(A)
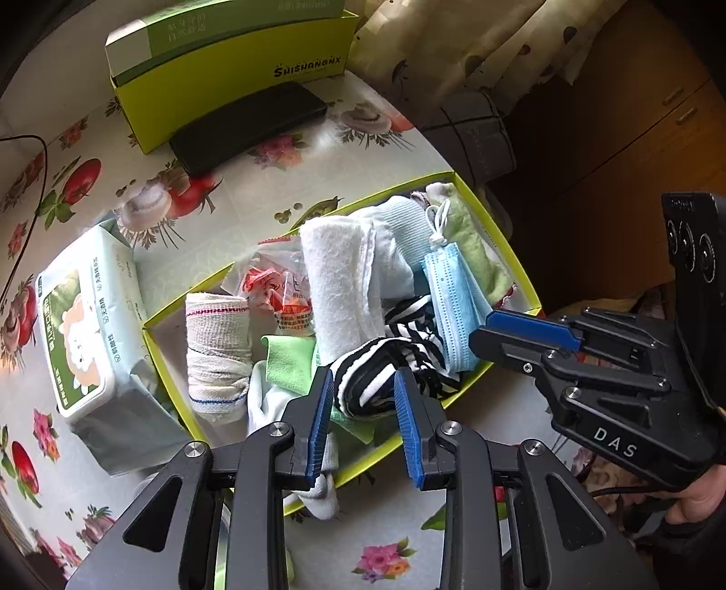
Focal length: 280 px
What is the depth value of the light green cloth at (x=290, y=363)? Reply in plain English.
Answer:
15.5cm, roughly.
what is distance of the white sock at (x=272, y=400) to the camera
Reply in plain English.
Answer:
About 14.4cm from the camera.
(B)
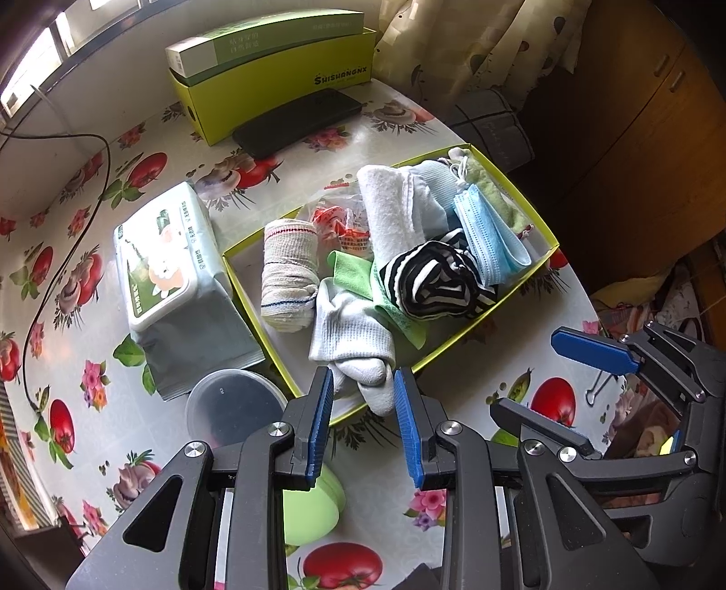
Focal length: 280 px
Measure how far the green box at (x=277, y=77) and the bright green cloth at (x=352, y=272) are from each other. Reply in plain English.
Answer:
28.9cm
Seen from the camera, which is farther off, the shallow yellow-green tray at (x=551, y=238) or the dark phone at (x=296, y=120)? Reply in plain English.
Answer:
The dark phone is deeper.
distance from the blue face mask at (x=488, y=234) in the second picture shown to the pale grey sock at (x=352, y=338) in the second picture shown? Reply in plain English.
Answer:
It comes to 13.6cm.
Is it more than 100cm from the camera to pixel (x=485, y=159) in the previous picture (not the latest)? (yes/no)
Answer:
no
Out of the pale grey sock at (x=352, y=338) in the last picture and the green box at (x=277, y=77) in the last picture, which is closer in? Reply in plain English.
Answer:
The pale grey sock.
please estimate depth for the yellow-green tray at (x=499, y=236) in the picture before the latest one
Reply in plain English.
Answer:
22.6cm.
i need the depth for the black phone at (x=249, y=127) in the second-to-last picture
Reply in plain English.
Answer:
I'd say 22.1cm.
